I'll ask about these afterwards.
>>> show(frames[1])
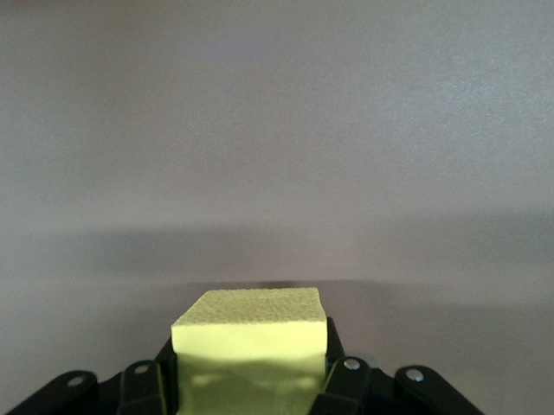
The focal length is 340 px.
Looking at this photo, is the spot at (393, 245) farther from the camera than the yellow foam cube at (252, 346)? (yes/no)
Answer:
yes
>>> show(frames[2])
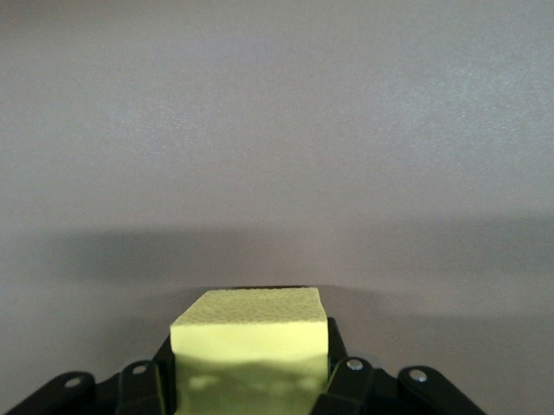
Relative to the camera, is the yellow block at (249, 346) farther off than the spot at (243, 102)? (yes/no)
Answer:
no
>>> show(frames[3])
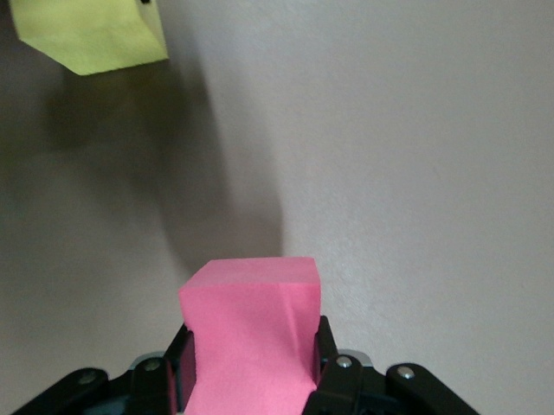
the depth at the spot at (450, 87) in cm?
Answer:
23.6 cm
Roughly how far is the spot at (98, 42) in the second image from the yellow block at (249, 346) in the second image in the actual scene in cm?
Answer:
19.6 cm
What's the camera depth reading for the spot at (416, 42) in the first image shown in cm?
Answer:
19.8 cm
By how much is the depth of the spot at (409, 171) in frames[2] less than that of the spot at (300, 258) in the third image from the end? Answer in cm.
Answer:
3.8 cm
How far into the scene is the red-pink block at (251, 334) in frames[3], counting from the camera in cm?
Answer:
14.0 cm
